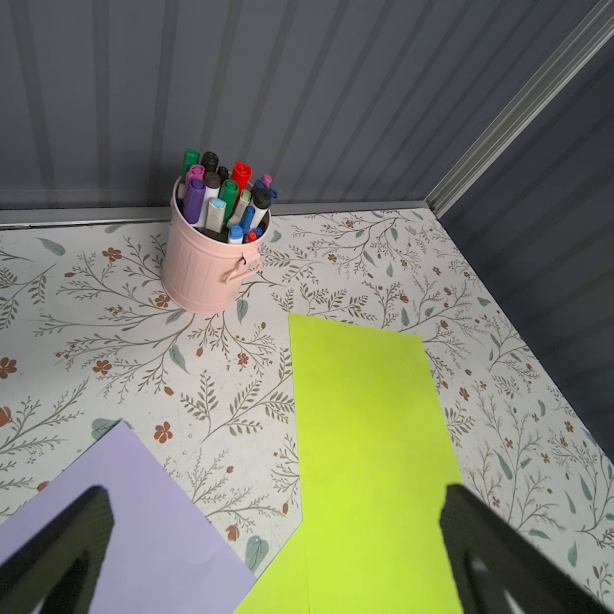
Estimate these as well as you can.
Does the paper at (378, 465) lie on the left-hand or right-hand side of the gripper?
Answer: Going by the photo, right.
How far must you still advance to be level with the paper at (378, 465)?
Answer: 0.201 metres from the fingertips.
